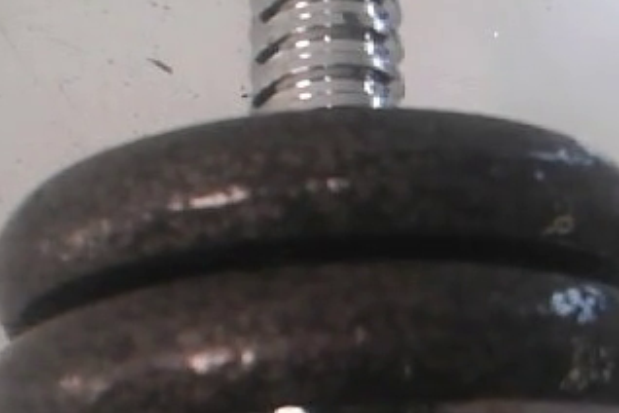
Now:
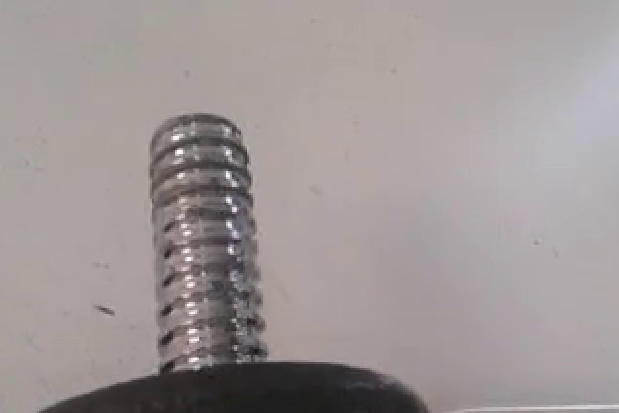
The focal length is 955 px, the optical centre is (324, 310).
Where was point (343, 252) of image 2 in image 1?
[457, 44]
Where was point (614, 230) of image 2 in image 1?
out of view
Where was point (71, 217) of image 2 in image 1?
out of view
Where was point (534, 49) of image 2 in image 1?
out of view
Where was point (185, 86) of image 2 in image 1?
out of view
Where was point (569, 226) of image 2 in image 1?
out of view
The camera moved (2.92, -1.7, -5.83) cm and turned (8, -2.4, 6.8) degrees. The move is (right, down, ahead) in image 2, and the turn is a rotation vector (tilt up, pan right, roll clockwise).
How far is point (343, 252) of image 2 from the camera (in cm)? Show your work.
Same point in image 1: (457, 44)
Lens distortion: small
Corrected for the turn = (457, 44) rotated by (-8, 2.4, -6.8) degrees = (469, 166)
Shift in x = 469 - 343 = 126 px
Pixels from centre = 469 - 324 = 145 px
Depth = (focal length · move right - pixels from centre · move ahead) / shift = (955 · 2.92 - 145 · (-5.83)) / 126 = (2788.6 - (-845.35)) / 126 = 3633.95 / 126 = 28.8 cm
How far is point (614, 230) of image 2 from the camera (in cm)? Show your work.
Same point in image 1: out of view, so can't triangulate
Estimated depth ≈ 34.8 cm
